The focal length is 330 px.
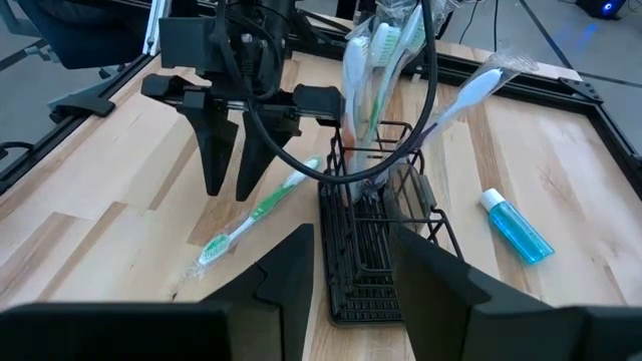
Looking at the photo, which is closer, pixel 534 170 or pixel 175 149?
pixel 175 149

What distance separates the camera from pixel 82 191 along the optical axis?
327 mm

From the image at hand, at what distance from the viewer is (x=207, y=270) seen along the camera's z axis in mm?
292

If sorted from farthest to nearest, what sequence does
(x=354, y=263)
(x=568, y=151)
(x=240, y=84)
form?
1. (x=568, y=151)
2. (x=354, y=263)
3. (x=240, y=84)

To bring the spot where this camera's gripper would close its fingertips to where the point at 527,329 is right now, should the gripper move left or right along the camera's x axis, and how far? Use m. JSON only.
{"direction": "right", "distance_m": 0.018}

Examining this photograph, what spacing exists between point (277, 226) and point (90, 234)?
0.172m

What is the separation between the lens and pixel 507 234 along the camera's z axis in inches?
13.93

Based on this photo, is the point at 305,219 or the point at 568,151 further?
the point at 568,151

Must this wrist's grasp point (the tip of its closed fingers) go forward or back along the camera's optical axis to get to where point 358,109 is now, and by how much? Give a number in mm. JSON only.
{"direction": "forward", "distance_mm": 154}

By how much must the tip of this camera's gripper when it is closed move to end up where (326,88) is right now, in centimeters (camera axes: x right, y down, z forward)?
(-0.6, -9.2, 14.6)

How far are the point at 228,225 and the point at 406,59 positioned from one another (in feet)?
0.729

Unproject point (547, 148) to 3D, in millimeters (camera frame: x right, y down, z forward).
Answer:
(340, -51, 486)

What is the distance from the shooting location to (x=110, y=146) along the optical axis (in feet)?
1.218

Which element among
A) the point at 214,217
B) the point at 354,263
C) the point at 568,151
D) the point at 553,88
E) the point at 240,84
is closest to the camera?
the point at 240,84

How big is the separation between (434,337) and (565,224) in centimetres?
41.7

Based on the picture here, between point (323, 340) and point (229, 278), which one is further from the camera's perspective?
point (229, 278)

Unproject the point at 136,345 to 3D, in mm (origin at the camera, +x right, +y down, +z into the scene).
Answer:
(-21, 18, 37)

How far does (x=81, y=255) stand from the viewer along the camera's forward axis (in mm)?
284

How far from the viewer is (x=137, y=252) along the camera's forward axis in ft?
0.963

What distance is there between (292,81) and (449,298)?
0.489 metres

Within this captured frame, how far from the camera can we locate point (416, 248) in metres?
0.085

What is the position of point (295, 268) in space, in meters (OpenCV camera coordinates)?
(-0.006, 0.019, 0.073)

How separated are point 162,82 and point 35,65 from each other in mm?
2101

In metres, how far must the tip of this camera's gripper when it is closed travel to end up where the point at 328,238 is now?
0.215

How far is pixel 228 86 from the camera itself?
10.07 inches

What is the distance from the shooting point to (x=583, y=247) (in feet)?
1.209

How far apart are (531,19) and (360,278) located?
14.612ft
